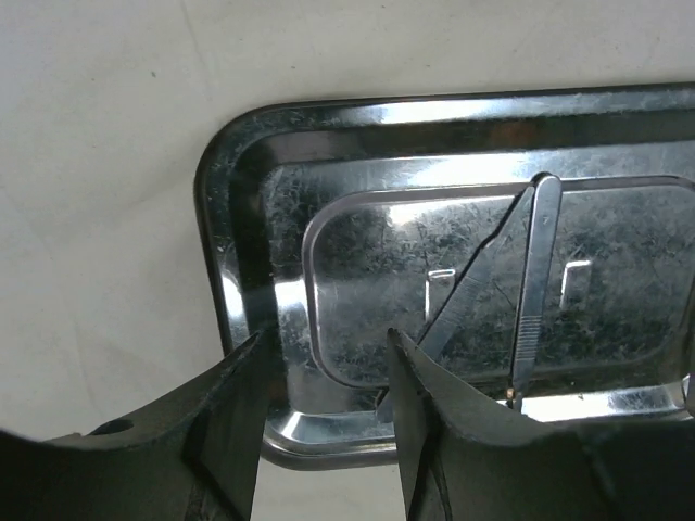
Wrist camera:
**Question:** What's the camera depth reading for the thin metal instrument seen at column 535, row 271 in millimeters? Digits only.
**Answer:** 178

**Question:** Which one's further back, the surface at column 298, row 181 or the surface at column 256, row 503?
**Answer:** surface at column 256, row 503

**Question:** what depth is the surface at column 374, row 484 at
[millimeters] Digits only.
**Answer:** 221

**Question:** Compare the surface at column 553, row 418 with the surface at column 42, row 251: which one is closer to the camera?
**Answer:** surface at column 42, row 251

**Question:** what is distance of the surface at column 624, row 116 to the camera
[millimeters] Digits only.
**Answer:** 155

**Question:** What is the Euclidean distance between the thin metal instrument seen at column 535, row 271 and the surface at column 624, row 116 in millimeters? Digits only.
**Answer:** 67

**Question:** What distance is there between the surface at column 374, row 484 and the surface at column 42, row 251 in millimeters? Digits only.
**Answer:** 188

